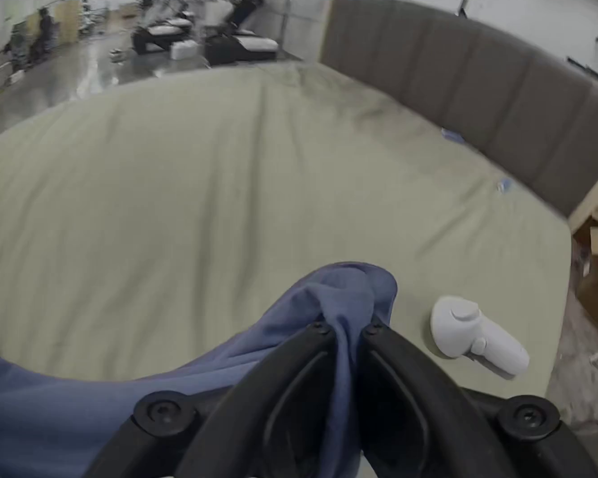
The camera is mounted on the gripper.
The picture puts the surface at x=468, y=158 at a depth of 51 centimeters.
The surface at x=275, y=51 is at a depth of 196 centimeters.
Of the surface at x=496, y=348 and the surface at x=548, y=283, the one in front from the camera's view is the surface at x=496, y=348.
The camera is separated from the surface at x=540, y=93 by 34 centimeters.
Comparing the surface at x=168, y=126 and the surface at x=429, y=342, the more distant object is the surface at x=168, y=126.
